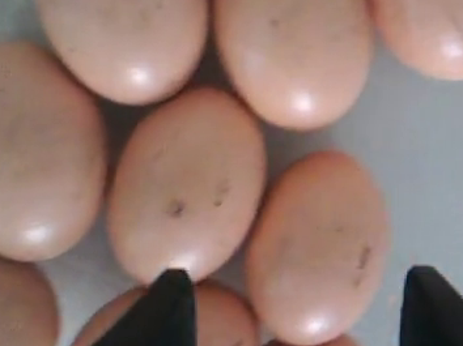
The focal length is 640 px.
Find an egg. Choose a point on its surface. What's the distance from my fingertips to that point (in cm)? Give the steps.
Where the fingertips would meet: at (300, 314), depth: about 12.0 cm
Egg: at (21, 146), depth: about 15.6 cm
Ahead = object depth - fingertip depth = 15.6 - 12.0 = 3.6 cm
Right of the fingertips: about -6.7 cm
Down from the fingertips: about -3.1 cm
Total distance = sqrt(ahead^2 + right^2 + down^2) = sqrt(3.6^2 + (-6.7)^2 + (-3.1)^2) = 8.2 cm
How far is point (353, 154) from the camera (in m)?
0.222
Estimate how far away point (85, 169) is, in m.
0.166
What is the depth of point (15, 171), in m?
0.156
